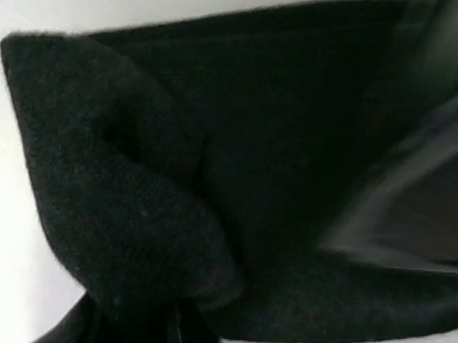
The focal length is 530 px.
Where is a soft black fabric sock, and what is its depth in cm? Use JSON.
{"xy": [197, 151], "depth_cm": 13.2}
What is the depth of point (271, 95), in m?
0.13
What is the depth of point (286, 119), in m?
0.13
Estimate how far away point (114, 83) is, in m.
0.12
